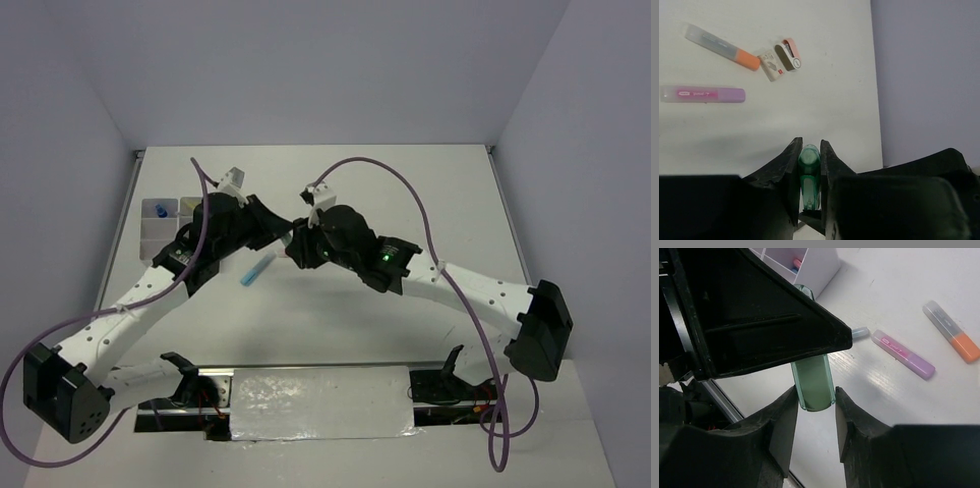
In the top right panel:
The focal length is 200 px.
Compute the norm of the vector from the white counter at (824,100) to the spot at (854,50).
Approx. 23.2 centimetres.
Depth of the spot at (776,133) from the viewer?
Approx. 40.5 centimetres.
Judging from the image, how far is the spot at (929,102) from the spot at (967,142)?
Approx. 17.0 centimetres.
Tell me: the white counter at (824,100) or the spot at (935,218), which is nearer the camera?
The spot at (935,218).
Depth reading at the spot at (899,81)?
Approx. 73.1 centimetres.
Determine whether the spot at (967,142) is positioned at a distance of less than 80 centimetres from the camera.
Yes.
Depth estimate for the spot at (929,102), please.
Approx. 67.2 centimetres.
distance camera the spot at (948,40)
Approx. 61.5 centimetres.
